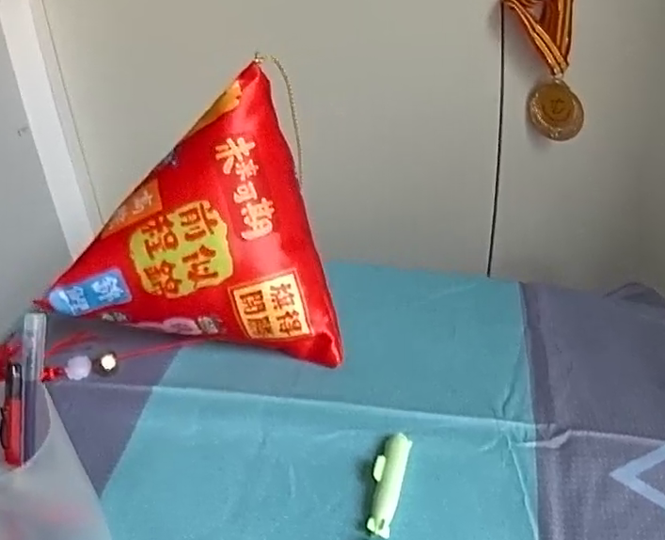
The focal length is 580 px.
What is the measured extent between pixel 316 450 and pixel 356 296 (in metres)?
0.166

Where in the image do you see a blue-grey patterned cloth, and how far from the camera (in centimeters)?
(590, 471), 30.9 centimeters

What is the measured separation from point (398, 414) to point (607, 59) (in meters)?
0.463

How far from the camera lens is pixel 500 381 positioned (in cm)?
37.9

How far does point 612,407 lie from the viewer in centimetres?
35.3

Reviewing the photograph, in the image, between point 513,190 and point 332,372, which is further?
point 513,190

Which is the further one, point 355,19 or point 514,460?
point 355,19

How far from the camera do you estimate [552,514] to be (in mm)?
285

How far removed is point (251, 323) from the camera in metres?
0.380

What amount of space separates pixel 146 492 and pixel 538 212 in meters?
0.540

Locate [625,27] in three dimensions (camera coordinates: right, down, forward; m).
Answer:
(0.310, -0.279, 0.529)

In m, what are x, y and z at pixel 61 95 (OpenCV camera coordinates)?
(-0.338, -0.250, 0.686)

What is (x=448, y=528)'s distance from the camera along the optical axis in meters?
0.281

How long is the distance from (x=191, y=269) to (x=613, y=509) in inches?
11.59

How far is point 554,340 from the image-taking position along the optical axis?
0.417m

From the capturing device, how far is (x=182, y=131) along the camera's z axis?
695 millimetres

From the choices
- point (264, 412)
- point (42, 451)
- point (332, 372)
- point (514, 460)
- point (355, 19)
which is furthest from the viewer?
point (355, 19)

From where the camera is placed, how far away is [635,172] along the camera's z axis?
0.605 m
